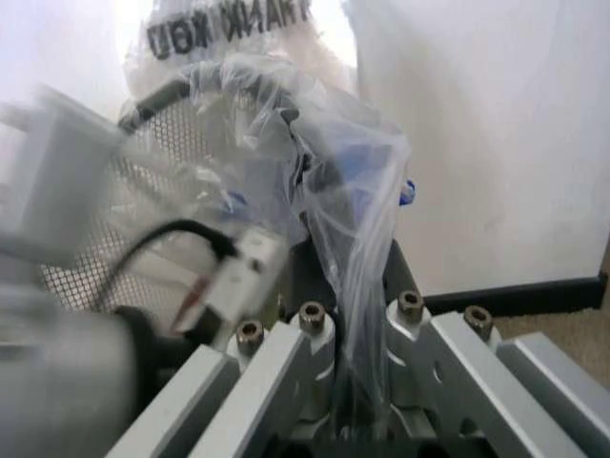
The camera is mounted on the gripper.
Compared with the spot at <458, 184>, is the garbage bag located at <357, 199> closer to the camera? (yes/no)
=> yes
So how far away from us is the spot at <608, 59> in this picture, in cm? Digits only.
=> 39.4
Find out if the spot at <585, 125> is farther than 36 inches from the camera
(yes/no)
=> no
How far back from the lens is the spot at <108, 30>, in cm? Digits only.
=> 44.0
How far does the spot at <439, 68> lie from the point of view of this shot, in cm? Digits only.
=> 41.6
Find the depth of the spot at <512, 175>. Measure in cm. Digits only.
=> 46.5
